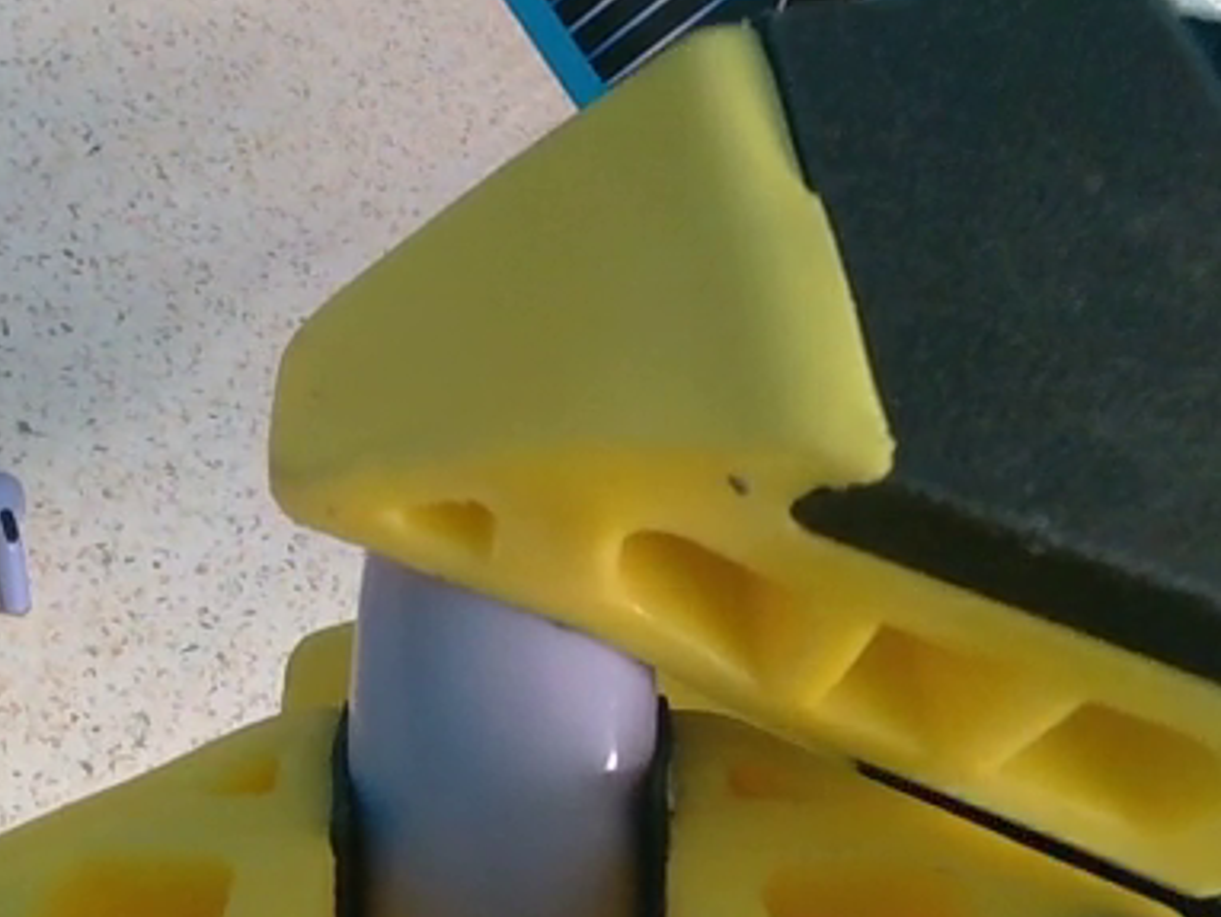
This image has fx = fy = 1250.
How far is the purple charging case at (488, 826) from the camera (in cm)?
7.3
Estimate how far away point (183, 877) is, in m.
0.070
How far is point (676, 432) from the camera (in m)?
0.061
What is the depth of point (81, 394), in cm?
32.4
